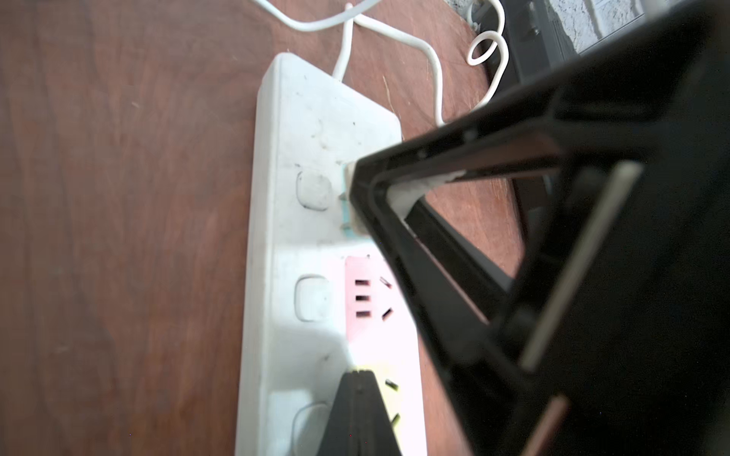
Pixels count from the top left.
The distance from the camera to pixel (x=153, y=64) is 104 mm.
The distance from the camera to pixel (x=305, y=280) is 94 mm.
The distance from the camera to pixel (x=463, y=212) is 230 mm.
